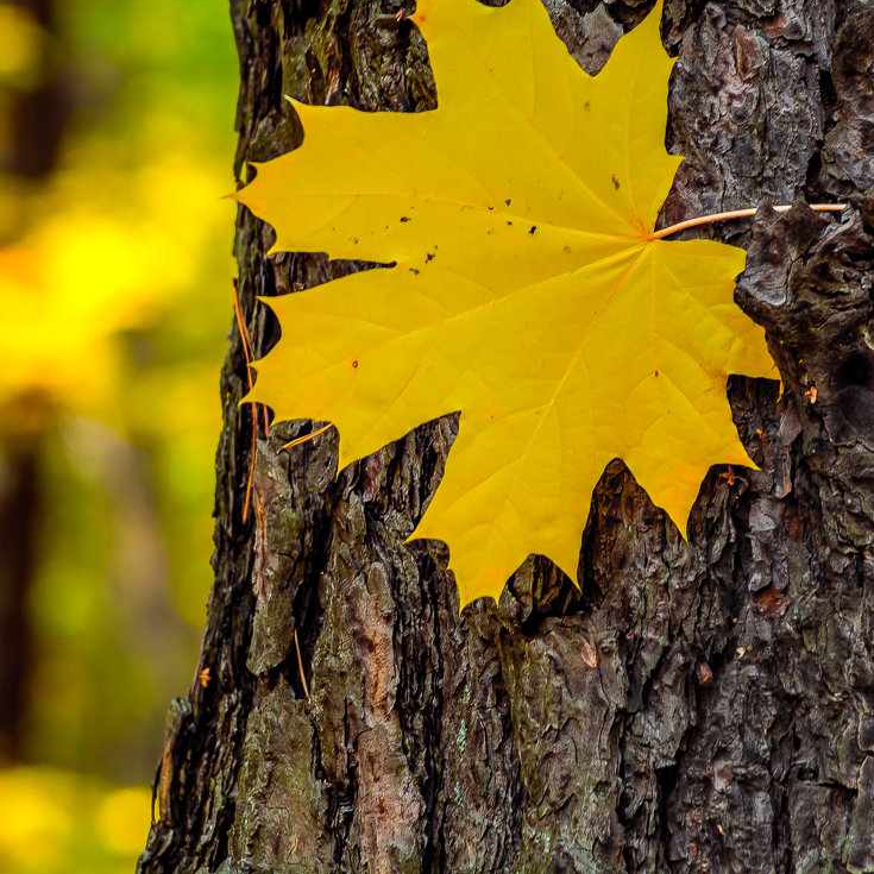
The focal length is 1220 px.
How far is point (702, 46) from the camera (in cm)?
25.4
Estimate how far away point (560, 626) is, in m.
0.258
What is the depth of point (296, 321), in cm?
24.5
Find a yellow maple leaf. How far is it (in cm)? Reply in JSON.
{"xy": [509, 285], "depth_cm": 24.6}
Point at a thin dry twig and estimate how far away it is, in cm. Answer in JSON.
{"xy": [301, 670], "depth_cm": 28.6}
